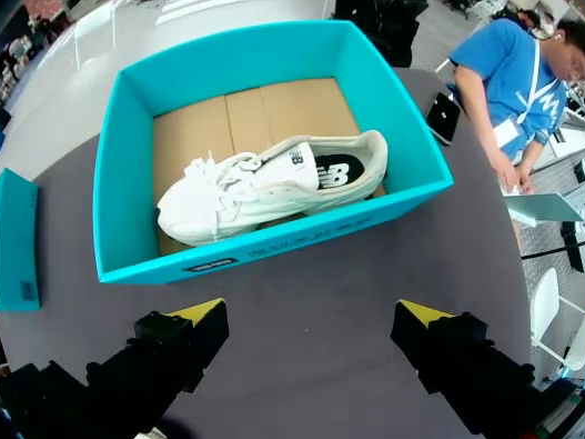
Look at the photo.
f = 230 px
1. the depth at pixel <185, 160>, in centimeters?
Somewhere near 33.5 centimeters.
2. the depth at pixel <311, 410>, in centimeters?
Somewhere near 25.9 centimeters.
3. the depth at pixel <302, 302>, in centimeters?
Somewhere near 30.1 centimeters.
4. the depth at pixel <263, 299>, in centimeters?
Somewhere near 30.0 centimeters.
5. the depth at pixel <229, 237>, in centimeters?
Somewhere near 25.9 centimeters.
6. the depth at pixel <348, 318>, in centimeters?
Somewhere near 29.7 centimeters.
